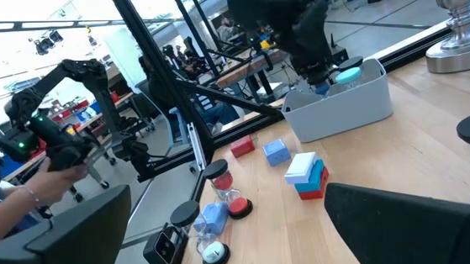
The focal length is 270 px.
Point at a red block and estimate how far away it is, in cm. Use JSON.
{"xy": [243, 146], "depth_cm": 69.3}
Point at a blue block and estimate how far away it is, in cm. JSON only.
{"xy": [275, 150], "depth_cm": 56.9}
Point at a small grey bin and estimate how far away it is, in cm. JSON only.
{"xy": [319, 116], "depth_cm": 53.5}
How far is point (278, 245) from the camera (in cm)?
37.7
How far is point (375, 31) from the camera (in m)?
3.65
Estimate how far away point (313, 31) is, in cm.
47.8
